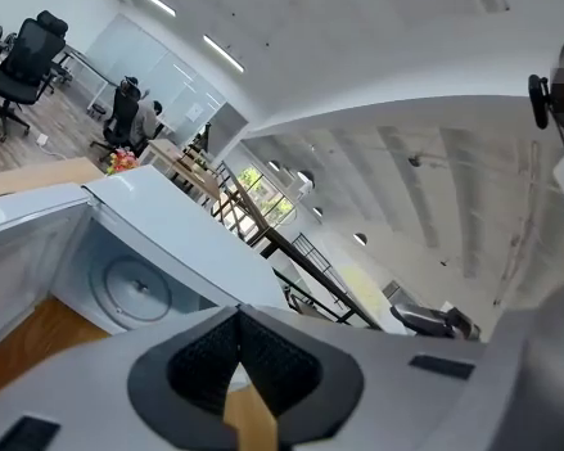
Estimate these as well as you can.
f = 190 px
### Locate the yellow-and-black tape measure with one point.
No yellow-and-black tape measure visible

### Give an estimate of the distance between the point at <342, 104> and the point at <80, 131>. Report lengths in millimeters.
3459 mm

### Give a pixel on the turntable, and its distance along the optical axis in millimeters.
<134, 291>, 342 mm

